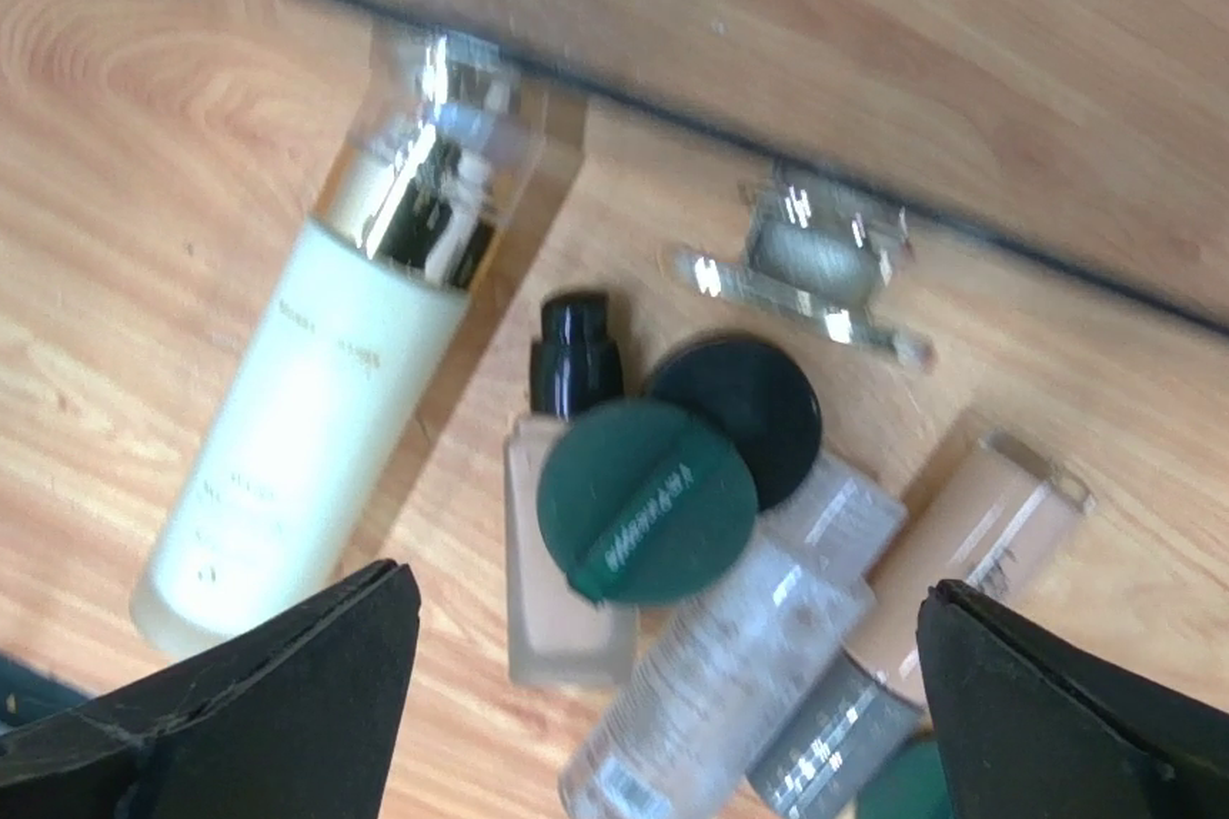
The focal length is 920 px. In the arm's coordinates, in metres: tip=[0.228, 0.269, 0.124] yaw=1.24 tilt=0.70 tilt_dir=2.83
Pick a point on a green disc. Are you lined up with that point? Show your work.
Green disc: pixel (643, 502)
Where the gripper would land, going straight down: (673, 510)
Gap right in the picture ≈ -0.006 m
Gap up in the picture ≈ 0.002 m
Picture right, in the arm's axes = (cos(yaw), sin(yaw)) = (cos(1.24), sin(1.24)) = (0.325, 0.946)
Picture up, in the arm's axes = (-sin(yaw), cos(yaw)) = (-0.946, 0.325)
Move = gap right × picture right + gap up × picture up = -0.006 × (0.325, 0.946) + 0.002 × (-0.946, 0.325) = (-0.004, -0.005) m
New position = tip + move = (0.228, 0.269) + (-0.004, -0.005) = (0.224, 0.264) m
Length of the move = √((-0.004)² + (-0.005)²) = 0.006 m
Lined up (within 0.02 m)? 0.006 < 0.02, so yes
